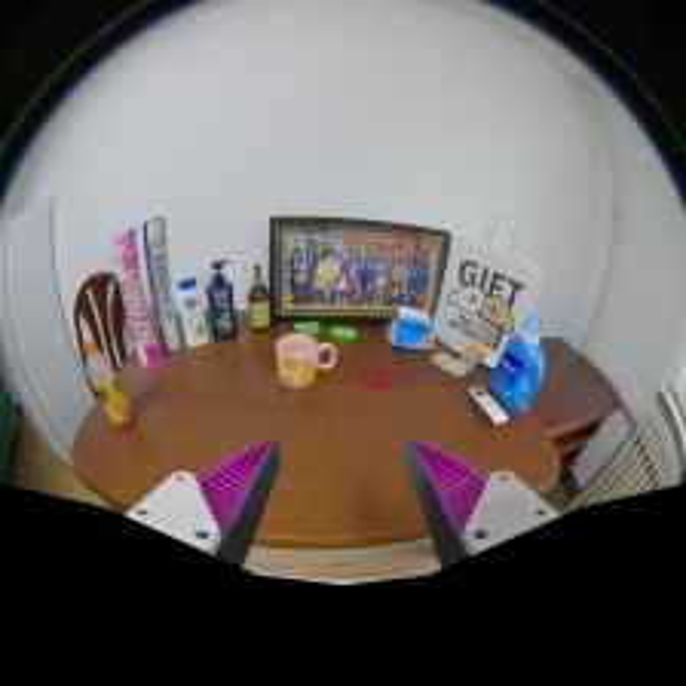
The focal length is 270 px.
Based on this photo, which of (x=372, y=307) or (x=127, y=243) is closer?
(x=127, y=243)

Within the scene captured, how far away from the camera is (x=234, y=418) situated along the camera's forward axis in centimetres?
52.1

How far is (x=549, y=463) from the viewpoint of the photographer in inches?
17.01

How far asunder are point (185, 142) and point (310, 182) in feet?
1.688

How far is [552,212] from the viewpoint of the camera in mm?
862

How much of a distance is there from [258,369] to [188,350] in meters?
0.254

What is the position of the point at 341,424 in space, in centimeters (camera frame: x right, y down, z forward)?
(-0.7, 17.2, 54.1)

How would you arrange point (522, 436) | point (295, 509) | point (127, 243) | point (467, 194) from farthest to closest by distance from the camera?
1. point (467, 194)
2. point (522, 436)
3. point (127, 243)
4. point (295, 509)

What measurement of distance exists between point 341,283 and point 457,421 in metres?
0.568

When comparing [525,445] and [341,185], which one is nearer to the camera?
[525,445]

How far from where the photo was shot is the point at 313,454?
0.467 m

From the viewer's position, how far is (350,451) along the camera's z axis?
48.0 cm

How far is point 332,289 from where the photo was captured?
88.8cm

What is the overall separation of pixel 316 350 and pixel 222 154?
741mm

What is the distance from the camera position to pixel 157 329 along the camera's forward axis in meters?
0.643

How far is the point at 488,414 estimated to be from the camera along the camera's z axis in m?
0.560

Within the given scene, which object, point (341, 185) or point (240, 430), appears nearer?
point (240, 430)

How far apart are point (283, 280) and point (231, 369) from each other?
1.160 feet

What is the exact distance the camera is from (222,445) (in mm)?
455

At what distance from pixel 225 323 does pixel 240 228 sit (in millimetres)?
339

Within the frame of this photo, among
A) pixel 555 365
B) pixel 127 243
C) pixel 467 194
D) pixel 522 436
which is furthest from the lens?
pixel 555 365

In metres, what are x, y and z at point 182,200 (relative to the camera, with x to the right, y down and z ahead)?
(-0.576, -0.500, 0.716)

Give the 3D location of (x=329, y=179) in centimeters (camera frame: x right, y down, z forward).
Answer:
(-5.1, -53.5, 76.6)
